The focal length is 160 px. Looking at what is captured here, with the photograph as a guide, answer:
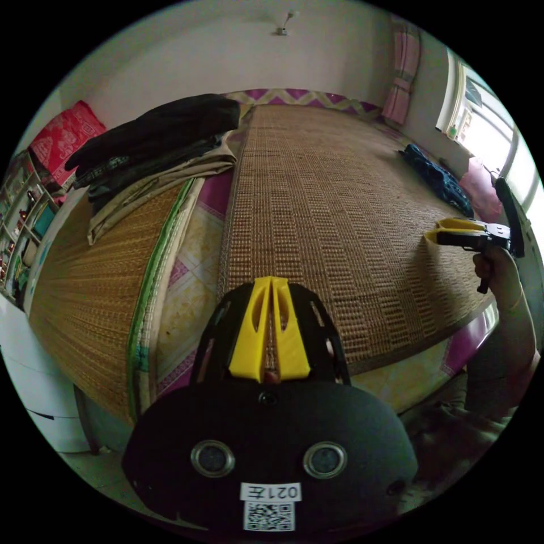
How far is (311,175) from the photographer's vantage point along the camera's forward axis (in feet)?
1.232

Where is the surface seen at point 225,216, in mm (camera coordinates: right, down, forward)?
(-111, -133, 326)

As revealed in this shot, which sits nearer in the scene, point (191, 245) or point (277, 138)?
point (191, 245)

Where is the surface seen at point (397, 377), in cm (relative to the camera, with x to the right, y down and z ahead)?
(19.9, 16.4, 18.2)

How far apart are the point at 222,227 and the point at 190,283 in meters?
0.132

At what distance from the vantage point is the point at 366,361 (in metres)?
0.191

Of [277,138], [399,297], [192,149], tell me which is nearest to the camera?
[399,297]

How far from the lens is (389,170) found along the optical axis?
1.462 feet

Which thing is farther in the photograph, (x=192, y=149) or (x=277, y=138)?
(x=277, y=138)

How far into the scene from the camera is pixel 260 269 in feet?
0.815

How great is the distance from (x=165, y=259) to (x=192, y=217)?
12.9 cm

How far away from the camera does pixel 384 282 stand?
0.798 feet

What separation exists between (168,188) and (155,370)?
43.0 cm

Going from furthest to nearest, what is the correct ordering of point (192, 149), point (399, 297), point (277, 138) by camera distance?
point (277, 138)
point (192, 149)
point (399, 297)

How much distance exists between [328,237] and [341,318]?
0.484 feet

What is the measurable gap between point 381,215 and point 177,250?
46.3cm

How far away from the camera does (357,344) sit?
0.201m

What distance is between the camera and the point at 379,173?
420mm

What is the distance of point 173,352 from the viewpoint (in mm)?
202

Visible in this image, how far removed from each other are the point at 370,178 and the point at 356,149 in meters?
0.271

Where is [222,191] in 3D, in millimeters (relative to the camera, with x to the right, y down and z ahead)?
(-137, -220, 364)

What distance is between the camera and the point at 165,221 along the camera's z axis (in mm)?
286

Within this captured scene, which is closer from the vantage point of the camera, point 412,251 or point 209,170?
point 412,251
